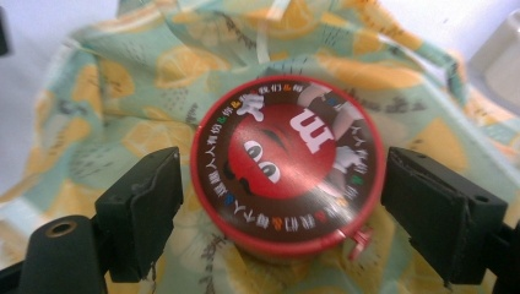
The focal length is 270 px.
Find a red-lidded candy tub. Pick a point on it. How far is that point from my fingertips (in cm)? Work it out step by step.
Where the fingertips would meet: at (280, 162), depth ≈ 11.2 cm
Red-lidded candy tub: at (286, 162), depth ≈ 8.3 cm
Forward = object depth − fingertip depth = 8.3 − 11.2 = -2.9 cm
Right of the fingertips ≈ 0.0 cm
Down from the fingertips ≈ -0.2 cm
Total distance = √(forward² + right² + down²) = √((-2.9)² + 0.0² + (-0.2)²) = 2.9 cm
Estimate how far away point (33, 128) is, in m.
0.194
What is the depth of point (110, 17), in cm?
24.0
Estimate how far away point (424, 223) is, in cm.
7.2
